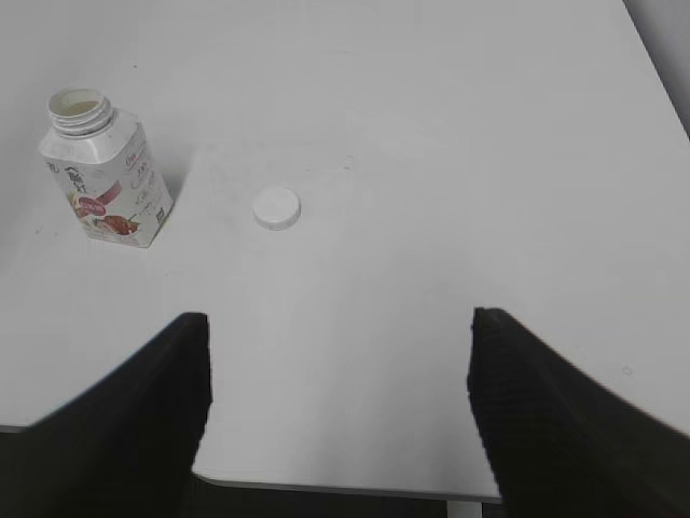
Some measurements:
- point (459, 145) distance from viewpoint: 0.53 metres.
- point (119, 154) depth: 0.39 metres.
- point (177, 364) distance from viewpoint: 0.10 metres.
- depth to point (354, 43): 0.64 metres.
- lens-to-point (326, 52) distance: 0.63 metres.
